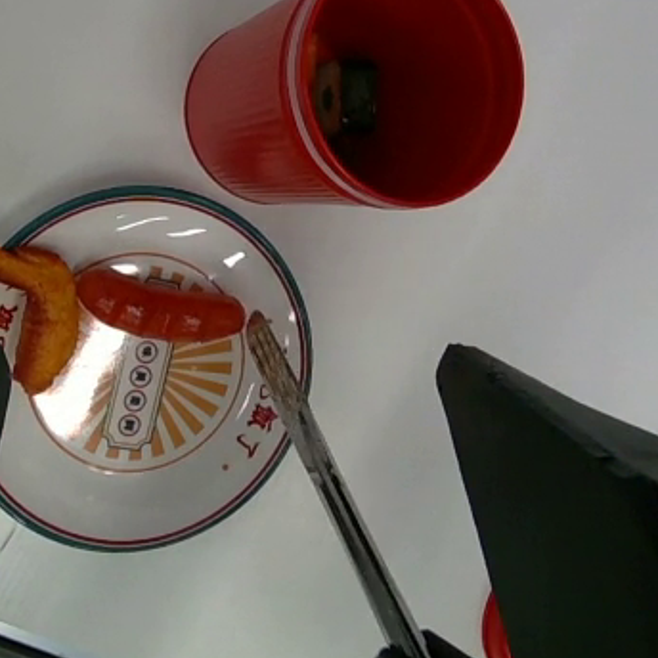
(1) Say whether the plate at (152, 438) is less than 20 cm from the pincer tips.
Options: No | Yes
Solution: No
